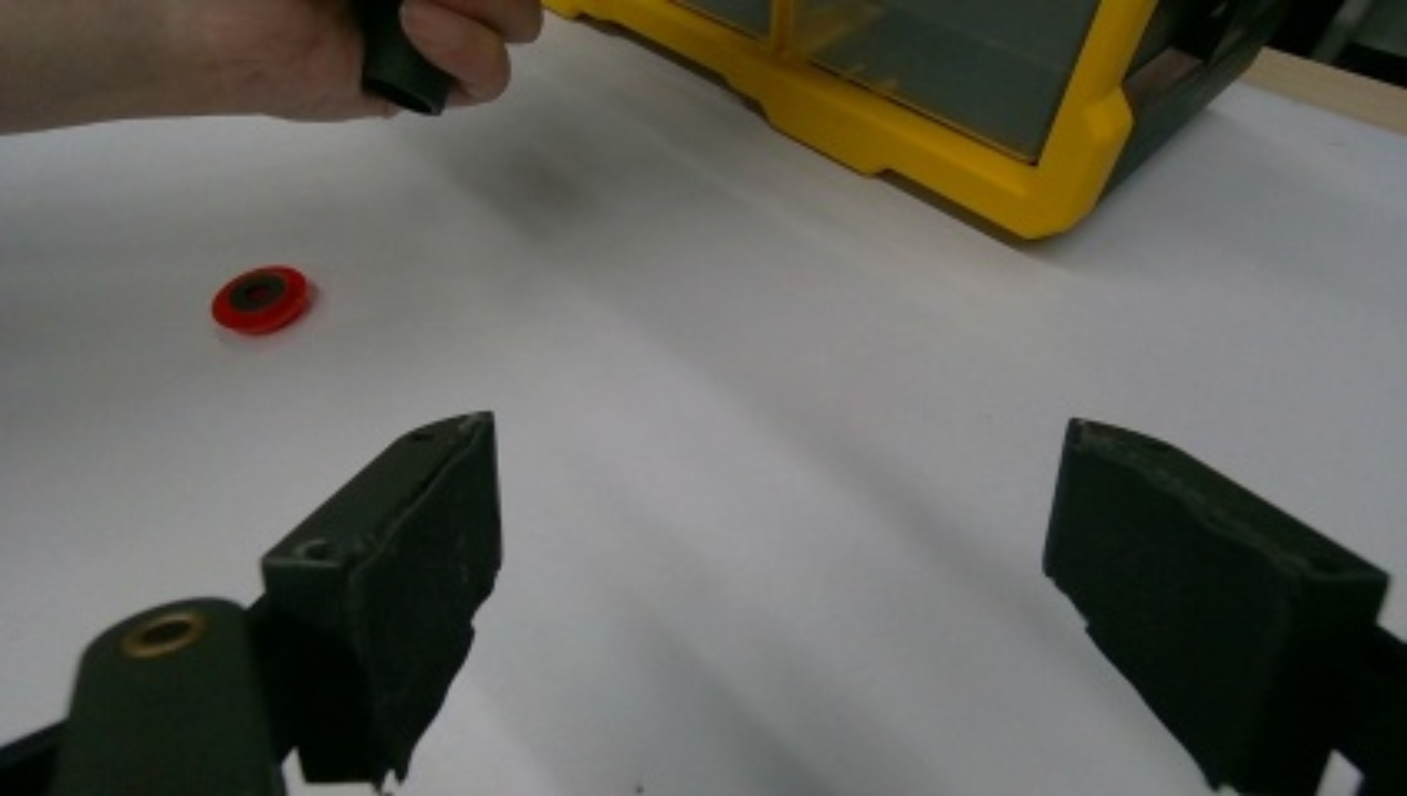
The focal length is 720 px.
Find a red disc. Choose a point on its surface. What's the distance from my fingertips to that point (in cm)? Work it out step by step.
Where the fingertips would meet: pixel (758, 453), depth ≈ 11.2 cm
Red disc: pixel (260, 303), depth ≈ 23.3 cm
Forward = object depth − fingertip depth = 23.3 − 11.2 = 12.1 cm
Right of the fingertips ≈ -15.2 cm
Down from the fingertips ≈ -4.0 cm
Total distance = √(forward² + right² + down²) = √(12.1² + (-15.2)² + (-4.0)²) = 19.8 cm
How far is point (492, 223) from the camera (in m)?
0.26
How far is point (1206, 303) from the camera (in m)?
0.23
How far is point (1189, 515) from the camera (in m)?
0.08
